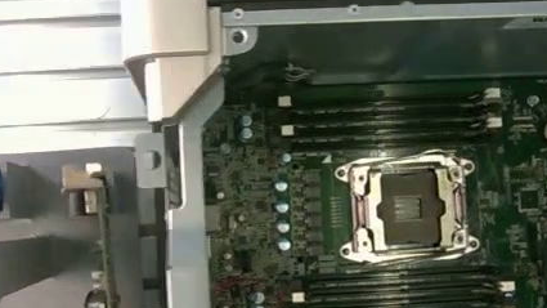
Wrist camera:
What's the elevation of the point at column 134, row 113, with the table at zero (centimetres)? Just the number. 0.0
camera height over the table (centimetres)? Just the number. 37.9
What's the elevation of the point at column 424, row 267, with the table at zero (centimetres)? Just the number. 1.8
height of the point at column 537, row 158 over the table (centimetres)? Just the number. 1.6
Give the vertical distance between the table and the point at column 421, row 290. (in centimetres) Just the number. 1.8
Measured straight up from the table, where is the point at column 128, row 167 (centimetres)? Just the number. 0.0
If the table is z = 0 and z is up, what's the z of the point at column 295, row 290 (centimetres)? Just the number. 3.3
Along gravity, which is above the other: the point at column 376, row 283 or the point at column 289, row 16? point at column 289, row 16
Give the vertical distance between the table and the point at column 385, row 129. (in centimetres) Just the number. 2.0
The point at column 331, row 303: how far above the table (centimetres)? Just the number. 1.9
